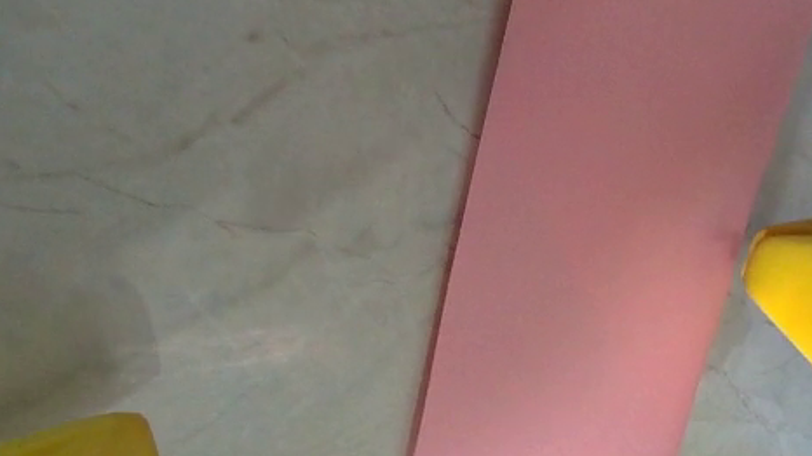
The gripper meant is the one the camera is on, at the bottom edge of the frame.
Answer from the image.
What's the along-axis gap between the gripper tips and the paper at x=654, y=119? Use centimetres.
=> approx. 8.9 centimetres
You're looking through the wrist camera. How would you move to aim straight at the paper at x=654, y=119? Use centimetres.
=> 4.0 centimetres right, 1.5 centimetres up
